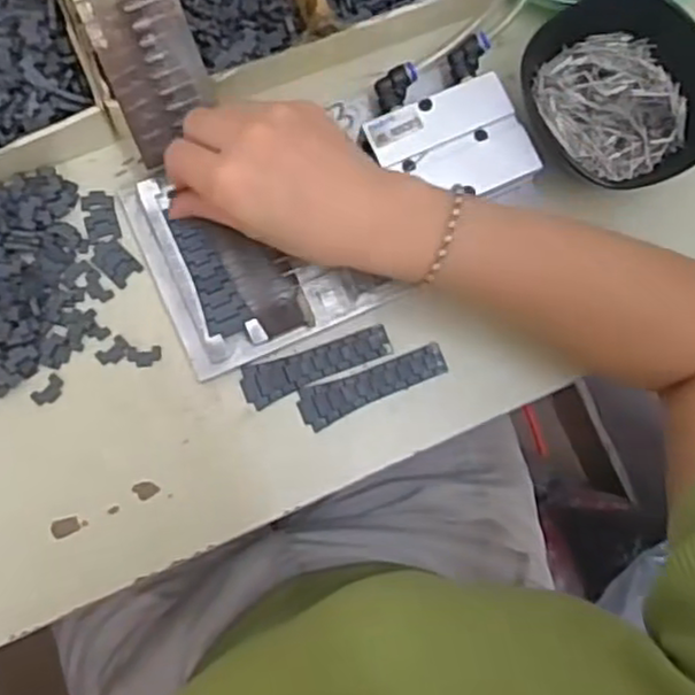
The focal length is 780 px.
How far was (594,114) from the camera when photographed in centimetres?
45.0

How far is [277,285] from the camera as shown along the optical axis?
16.68 inches

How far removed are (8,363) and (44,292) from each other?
0.04 metres

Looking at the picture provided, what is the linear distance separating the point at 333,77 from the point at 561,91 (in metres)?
0.13

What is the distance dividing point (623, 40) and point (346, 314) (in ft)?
0.75

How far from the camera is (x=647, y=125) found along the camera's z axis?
45.2cm

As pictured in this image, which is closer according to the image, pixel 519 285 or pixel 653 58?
pixel 519 285

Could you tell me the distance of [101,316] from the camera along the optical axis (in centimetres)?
43.0

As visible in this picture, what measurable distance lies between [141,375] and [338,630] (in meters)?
0.17

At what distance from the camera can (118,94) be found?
0.40 meters

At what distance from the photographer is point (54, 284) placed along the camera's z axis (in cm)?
42.7

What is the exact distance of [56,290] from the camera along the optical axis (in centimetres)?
42.7

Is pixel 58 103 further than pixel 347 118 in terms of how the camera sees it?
No

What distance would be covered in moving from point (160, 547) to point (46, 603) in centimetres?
6.5

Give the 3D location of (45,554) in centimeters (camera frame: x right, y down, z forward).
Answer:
(-16.1, 11.0, 40.9)

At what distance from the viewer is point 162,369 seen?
16.94 inches

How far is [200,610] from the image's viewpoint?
540mm

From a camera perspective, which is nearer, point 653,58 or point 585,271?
point 585,271

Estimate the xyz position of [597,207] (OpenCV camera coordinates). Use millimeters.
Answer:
(145, -81, 464)

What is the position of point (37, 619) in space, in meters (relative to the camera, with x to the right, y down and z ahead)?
(-0.162, 0.142, 0.402)

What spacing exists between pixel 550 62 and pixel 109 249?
27.3cm
